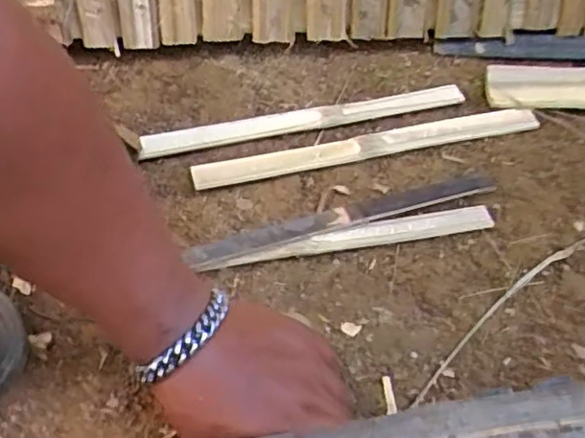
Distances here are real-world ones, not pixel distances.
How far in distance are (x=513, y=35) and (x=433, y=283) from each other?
1.034 feet

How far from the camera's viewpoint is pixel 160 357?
1.181ft

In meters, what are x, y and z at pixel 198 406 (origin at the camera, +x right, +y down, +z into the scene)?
(-0.053, 0.105, 0.360)

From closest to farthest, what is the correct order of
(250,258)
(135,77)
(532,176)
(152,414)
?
(152,414), (250,258), (532,176), (135,77)

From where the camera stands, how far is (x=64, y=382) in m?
0.47

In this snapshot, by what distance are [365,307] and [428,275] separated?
58 mm

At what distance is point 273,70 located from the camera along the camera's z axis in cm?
65.3

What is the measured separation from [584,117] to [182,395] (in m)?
0.47

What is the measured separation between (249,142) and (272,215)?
7.9 centimetres

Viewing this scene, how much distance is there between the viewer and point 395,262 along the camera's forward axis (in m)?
0.52

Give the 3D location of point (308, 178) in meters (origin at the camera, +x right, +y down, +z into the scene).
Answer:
(0.014, -0.035, 0.566)

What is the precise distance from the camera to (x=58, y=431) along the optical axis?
0.45m

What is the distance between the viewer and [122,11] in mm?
624

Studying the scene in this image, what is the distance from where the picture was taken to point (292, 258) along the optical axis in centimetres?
51.8

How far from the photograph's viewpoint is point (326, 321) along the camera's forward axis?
1.613ft

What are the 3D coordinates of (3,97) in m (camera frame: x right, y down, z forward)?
(-0.106, -0.045, 0.236)

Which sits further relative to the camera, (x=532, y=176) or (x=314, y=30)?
(x=314, y=30)

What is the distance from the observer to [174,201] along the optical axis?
559 mm

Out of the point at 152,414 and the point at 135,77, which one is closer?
the point at 152,414

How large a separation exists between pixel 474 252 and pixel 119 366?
29.4 cm

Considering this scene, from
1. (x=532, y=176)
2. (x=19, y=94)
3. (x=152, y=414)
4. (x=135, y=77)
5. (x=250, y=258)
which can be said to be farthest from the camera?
(x=135, y=77)

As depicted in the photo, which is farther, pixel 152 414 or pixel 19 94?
pixel 152 414
